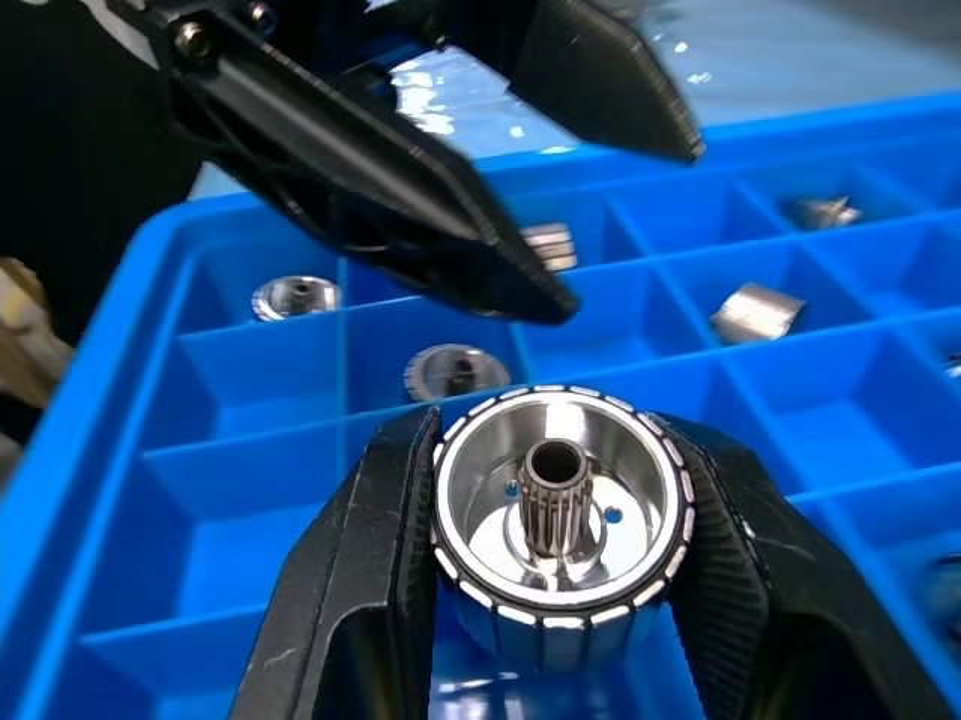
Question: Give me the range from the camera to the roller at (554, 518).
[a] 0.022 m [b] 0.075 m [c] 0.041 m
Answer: [b]

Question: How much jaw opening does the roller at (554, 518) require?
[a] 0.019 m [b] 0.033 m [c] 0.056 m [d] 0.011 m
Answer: [b]

